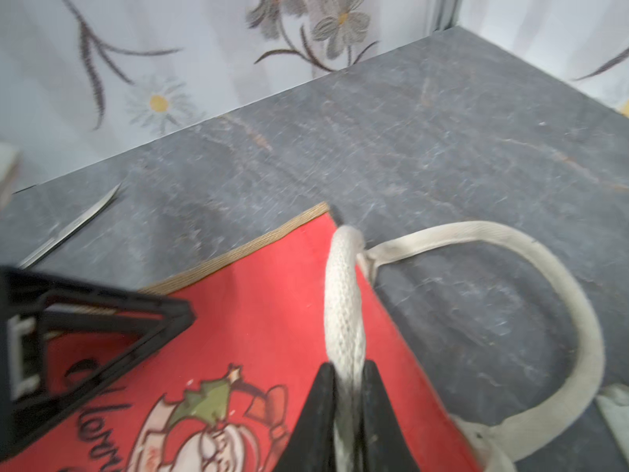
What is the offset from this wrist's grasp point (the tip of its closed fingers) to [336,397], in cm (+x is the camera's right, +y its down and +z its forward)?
(-0.4, -0.2, -1.2)

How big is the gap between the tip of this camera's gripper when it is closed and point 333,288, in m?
0.031

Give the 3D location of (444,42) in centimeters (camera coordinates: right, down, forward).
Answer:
(21.1, -29.0, 39.8)

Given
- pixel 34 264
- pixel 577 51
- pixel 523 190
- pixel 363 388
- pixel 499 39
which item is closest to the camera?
pixel 363 388

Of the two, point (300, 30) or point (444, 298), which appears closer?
point (444, 298)

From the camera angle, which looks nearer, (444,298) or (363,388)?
(363,388)

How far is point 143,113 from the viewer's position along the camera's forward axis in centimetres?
37.9

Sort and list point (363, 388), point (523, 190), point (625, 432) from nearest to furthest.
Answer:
1. point (363, 388)
2. point (625, 432)
3. point (523, 190)

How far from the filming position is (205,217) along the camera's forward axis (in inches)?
10.60

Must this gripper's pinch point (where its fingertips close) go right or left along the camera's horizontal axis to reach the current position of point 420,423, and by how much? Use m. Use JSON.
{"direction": "right", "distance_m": 0.051}

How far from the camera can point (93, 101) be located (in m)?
0.349

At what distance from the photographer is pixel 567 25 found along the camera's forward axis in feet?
1.011

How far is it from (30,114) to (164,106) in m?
0.129

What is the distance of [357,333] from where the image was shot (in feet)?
0.308

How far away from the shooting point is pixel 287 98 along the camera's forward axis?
1.179ft

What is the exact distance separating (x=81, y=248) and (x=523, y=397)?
1.216 ft

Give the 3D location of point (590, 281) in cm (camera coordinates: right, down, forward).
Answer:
(22.0, 3.4, 18.9)

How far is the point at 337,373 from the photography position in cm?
8.7

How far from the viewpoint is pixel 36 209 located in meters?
0.299

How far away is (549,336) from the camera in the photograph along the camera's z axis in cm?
17.5

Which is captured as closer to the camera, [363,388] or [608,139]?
[363,388]

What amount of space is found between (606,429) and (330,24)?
0.502 metres

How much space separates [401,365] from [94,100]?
433 mm

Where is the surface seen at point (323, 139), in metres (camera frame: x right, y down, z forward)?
(0.013, -0.105, 0.308)

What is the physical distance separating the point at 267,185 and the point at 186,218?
0.270ft

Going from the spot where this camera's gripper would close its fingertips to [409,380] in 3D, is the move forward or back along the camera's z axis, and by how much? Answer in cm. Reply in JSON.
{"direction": "forward", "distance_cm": 6.7}

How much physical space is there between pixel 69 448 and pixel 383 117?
0.372 m
